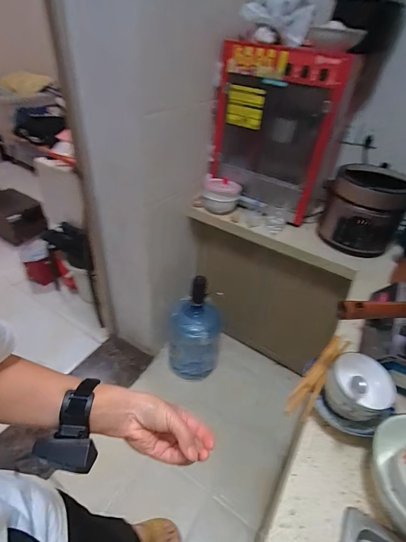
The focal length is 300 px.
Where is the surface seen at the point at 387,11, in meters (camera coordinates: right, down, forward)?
(0.461, -0.649, 0.741)

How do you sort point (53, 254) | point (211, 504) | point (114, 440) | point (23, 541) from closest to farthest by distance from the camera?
point (23, 541) < point (211, 504) < point (114, 440) < point (53, 254)

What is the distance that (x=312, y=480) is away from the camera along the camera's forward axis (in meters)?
0.54

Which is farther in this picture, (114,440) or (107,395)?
(114,440)

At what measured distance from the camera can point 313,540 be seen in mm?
468

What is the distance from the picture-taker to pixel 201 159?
1.31 m

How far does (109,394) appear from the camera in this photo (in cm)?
38.4

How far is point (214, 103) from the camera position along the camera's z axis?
1103mm

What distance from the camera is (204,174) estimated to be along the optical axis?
1.29m

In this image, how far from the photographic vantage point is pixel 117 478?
1239mm

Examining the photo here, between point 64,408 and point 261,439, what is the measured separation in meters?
1.22

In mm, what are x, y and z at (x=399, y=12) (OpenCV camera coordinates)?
(513, -676, 775)

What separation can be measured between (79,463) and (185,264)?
119.7cm

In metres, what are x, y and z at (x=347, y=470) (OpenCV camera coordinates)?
(0.268, 0.370, 0.551)

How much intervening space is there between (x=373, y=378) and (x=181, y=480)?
1.03 m

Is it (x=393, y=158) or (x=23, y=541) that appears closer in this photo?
(x=23, y=541)

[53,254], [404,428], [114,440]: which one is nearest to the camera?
[404,428]

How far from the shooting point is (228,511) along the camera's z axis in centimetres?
115.4

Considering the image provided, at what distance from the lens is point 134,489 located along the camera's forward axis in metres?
1.22

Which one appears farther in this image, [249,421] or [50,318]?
[50,318]

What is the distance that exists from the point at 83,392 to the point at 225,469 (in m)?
1.17

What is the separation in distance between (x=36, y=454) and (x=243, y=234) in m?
1.00

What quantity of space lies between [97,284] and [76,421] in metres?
1.38
